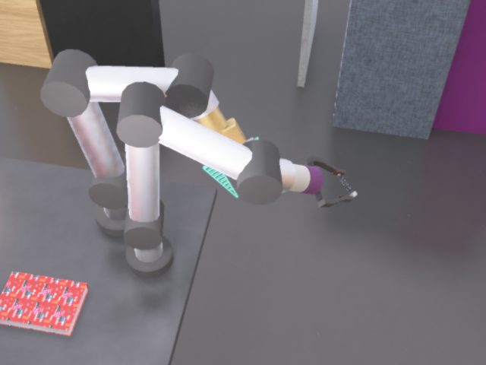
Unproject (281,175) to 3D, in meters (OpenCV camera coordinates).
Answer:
(0.078, -0.015, 1.359)

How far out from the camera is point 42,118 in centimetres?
327.5

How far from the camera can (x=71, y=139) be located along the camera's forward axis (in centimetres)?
318.0

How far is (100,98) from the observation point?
4.845ft

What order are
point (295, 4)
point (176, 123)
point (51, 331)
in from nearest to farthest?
point (176, 123)
point (51, 331)
point (295, 4)

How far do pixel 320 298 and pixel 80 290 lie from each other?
121.9 cm

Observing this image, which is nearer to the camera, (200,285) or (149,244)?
(149,244)

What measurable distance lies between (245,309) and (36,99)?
62.87 inches

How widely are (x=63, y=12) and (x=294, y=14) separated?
1.336 m

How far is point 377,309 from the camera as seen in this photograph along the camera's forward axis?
8.483ft

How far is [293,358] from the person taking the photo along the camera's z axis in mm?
2447

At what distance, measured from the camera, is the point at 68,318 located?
1.587 meters

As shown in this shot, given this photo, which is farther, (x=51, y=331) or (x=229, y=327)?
(x=229, y=327)

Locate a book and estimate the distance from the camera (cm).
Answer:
(42,303), 161.3 cm

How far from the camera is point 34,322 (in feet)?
5.176

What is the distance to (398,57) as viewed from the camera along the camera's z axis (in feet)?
9.474

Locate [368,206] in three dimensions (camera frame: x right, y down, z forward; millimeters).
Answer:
(551, 105, 2928)

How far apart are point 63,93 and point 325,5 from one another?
279.3 centimetres
